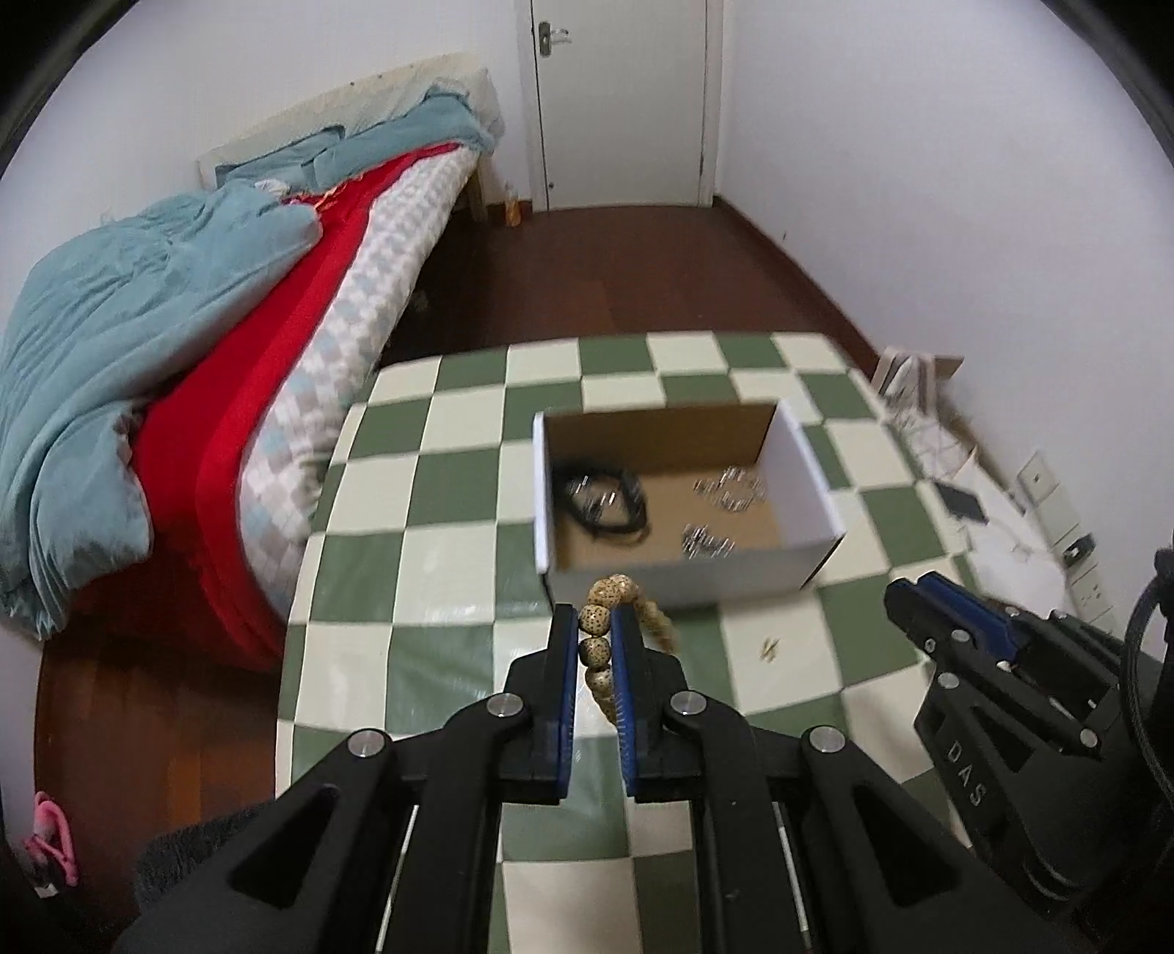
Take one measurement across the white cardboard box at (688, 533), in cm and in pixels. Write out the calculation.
True size ≈ 13.4 cm
Edge pixels: (683, 407), (692, 605)
Size in pixels = √((692 - 683)² + (605 - 407)²) = 198 px
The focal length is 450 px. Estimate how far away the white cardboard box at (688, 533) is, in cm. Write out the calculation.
Distance from the camera = focal length · true size / size in pixels = 450 · 13.4 / 198 = 30.5 cm
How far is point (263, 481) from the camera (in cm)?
34.4
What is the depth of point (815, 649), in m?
0.26
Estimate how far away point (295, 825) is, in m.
0.04
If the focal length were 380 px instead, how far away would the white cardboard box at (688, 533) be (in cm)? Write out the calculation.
Distance from the camera = focal length · true size / size in pixels = 380 · 13.4 / 198 = 25.7 cm
